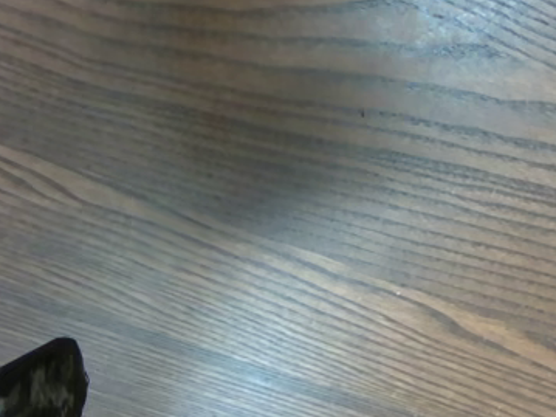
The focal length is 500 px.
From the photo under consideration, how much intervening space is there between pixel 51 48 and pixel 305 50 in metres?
0.11

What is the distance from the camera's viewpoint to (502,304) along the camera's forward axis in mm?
247

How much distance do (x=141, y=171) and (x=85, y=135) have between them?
0.03 m

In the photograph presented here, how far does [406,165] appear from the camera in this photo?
0.731 ft

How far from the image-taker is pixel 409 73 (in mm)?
207

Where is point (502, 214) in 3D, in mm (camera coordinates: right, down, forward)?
(106, 3, 228)

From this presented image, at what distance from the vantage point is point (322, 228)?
0.24 meters

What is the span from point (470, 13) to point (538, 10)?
28 millimetres

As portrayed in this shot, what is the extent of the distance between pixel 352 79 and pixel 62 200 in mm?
144

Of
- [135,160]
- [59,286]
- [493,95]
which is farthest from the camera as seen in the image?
[59,286]

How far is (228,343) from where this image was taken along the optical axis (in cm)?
26.8

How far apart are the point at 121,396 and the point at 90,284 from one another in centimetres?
7.0

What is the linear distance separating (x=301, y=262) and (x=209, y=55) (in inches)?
4.11

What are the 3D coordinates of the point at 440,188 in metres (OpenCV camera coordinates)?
(0.075, -0.009, 0.225)

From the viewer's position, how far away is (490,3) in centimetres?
19.4

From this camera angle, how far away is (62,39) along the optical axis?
0.21m

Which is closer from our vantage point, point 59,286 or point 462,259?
point 462,259

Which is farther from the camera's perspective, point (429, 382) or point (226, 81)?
point (429, 382)

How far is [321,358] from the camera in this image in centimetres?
26.7

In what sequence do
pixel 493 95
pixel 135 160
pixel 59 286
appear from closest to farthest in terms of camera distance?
pixel 493 95 < pixel 135 160 < pixel 59 286

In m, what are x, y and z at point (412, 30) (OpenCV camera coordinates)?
(0.056, -0.074, 0.200)

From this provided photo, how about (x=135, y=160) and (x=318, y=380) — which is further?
(x=318, y=380)

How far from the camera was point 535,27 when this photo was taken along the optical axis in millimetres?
195
